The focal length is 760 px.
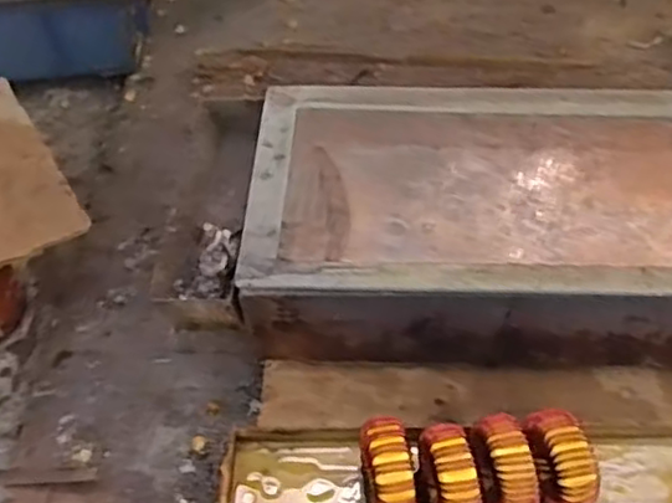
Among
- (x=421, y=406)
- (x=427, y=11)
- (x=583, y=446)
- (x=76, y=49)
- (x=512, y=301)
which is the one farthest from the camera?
(x=427, y=11)

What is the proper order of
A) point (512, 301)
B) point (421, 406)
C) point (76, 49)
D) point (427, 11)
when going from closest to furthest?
1. point (512, 301)
2. point (421, 406)
3. point (76, 49)
4. point (427, 11)

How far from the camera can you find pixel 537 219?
419 mm

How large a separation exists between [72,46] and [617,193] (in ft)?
1.417

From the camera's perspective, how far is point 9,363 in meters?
0.504

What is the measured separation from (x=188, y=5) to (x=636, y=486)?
0.566 meters

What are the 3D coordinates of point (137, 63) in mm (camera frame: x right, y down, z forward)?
(-164, -154, 665)

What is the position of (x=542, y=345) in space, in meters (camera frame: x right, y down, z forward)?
(0.115, 0.053, 0.415)

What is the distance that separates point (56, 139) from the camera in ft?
2.151

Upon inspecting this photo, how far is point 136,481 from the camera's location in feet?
1.385

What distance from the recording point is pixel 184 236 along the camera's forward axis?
17.53 inches

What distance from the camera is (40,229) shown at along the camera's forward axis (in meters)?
0.417

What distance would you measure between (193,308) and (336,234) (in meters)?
0.087

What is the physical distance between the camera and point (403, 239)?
1.364ft

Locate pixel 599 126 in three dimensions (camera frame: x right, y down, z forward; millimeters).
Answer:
(164, -78, 474)

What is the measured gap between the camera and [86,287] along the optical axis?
1.696 feet

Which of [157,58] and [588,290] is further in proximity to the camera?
[157,58]

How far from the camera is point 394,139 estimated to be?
470 mm

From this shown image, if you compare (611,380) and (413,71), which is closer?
(611,380)

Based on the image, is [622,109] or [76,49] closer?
[622,109]

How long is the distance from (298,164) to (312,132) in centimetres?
3.1

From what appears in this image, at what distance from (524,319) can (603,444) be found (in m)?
0.085

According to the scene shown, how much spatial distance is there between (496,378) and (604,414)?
65mm
